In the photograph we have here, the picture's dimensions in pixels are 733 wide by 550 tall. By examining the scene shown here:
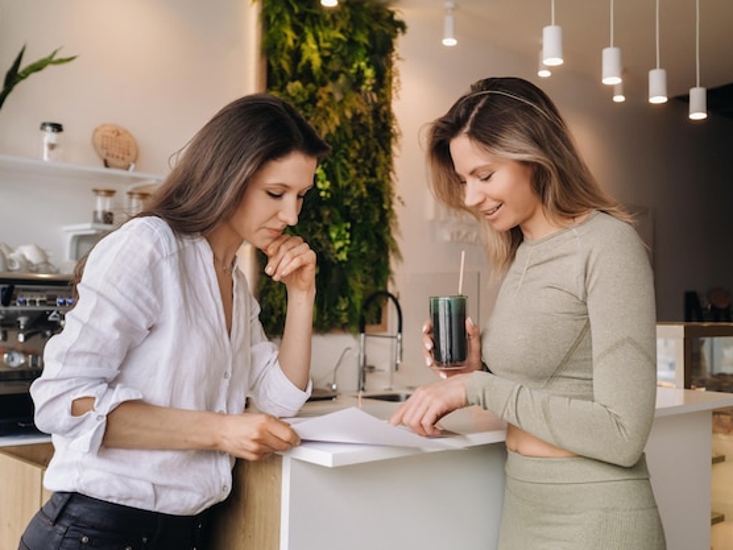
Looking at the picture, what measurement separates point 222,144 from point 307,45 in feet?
9.81

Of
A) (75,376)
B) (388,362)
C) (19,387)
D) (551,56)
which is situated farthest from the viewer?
(388,362)

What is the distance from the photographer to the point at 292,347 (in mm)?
1633

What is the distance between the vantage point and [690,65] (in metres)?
5.94

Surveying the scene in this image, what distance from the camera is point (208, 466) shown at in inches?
52.7

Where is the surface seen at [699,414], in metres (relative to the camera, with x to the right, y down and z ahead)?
(0.96, 0.40, 2.30)

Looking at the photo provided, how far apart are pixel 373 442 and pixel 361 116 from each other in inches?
130

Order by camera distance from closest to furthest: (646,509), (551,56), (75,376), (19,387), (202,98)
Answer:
(75,376) < (646,509) < (19,387) < (551,56) < (202,98)

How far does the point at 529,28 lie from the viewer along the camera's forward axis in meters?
5.09

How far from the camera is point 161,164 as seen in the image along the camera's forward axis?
3.75 m

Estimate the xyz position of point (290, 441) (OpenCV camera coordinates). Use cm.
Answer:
(-12, 26, 127)

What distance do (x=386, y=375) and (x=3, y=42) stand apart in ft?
8.54

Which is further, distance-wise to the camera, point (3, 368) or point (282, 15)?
point (282, 15)

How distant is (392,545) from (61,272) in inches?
88.8

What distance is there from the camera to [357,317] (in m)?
4.43

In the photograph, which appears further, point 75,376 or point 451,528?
point 451,528

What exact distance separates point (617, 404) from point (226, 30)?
3.23m

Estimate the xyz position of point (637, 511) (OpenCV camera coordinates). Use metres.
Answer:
(0.48, 0.42, 1.41)

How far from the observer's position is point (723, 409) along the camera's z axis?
3.01 meters

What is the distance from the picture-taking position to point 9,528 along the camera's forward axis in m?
2.23

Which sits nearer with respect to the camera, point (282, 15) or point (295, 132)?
point (295, 132)

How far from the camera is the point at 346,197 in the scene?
4.32 meters

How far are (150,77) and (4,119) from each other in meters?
0.72
